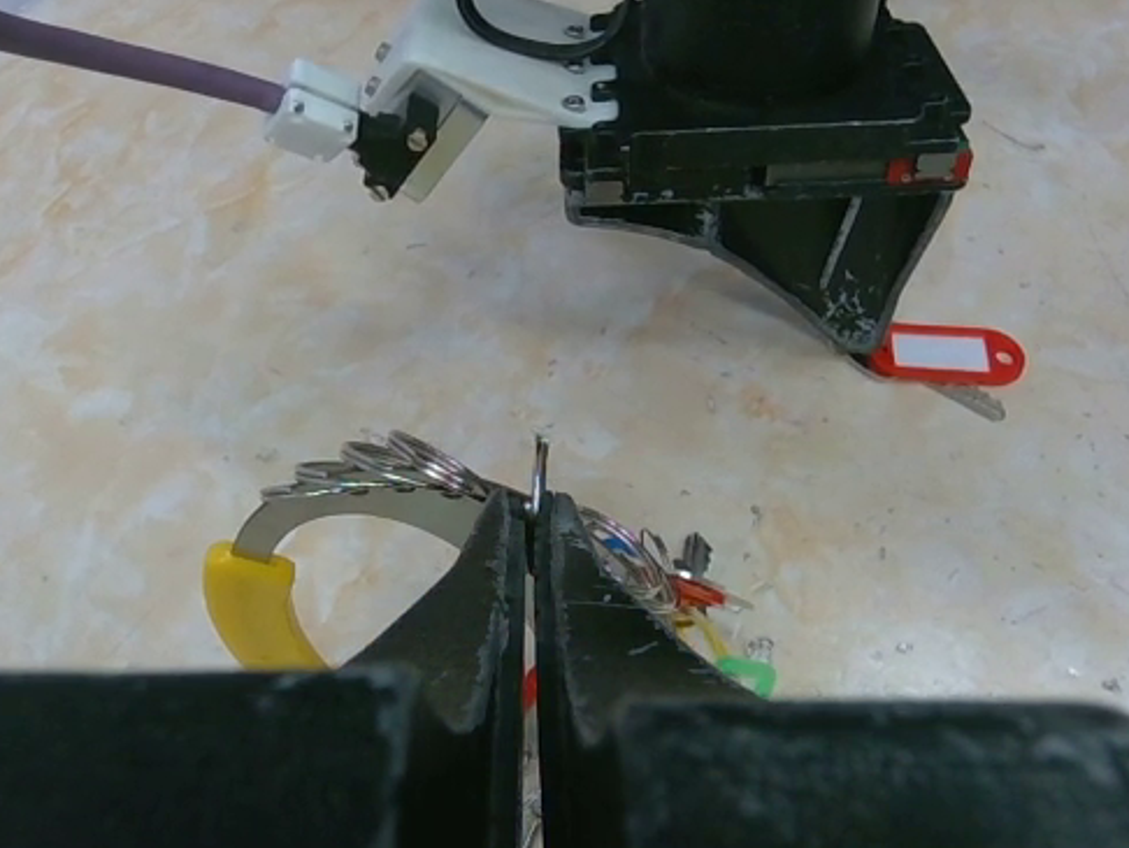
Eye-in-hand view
**What would the red-tagged key located at (932,354) measure tip to tip, in centimeters?**
4.7 centimetres.

